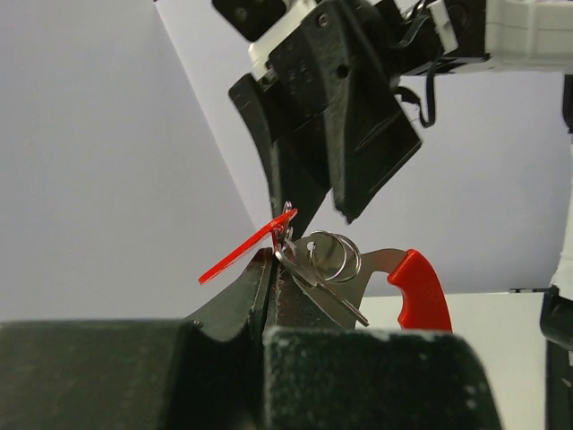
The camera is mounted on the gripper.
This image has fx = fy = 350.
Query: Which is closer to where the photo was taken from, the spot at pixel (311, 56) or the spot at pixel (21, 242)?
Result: The nearer one is the spot at pixel (311, 56).
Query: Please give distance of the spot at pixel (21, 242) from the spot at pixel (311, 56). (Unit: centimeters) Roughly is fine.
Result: 66 centimetres
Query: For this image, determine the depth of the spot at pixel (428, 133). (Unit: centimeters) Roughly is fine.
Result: I'd say 72 centimetres.
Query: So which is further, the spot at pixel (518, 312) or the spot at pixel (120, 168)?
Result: the spot at pixel (120, 168)
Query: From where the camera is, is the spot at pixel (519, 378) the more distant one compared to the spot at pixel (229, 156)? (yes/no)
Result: No.
